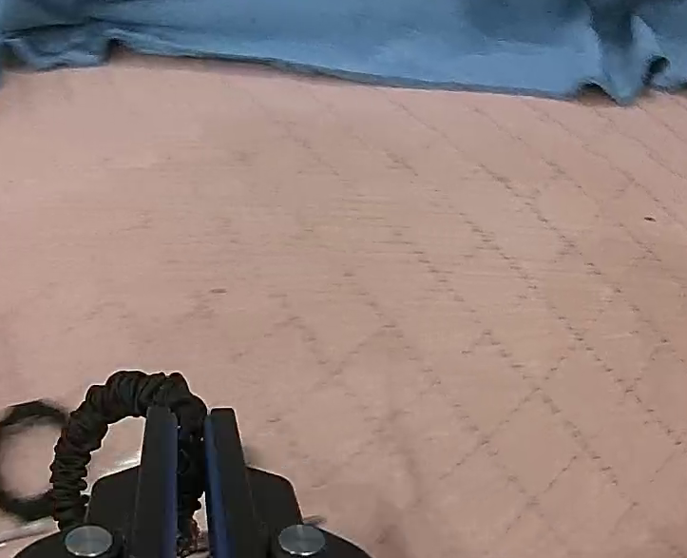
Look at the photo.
**Tell me which of the spot at pixel <536, 483> and the spot at pixel <199, 357> is more distant from the lens.**
the spot at pixel <199, 357>

**From where this photo was taken, how far away is the spot at pixel <582, 11>?**
38.4 centimeters

**How far from the camera would you say the spot at pixel <271, 422> is?**
24.3 centimeters

**Which of the spot at pixel <491, 535> and the spot at pixel <20, 268> is at the front, depth-wise?**
the spot at pixel <491, 535>

**So how far away from us is the spot at pixel <361, 263> in this picture?**
29.0 centimeters

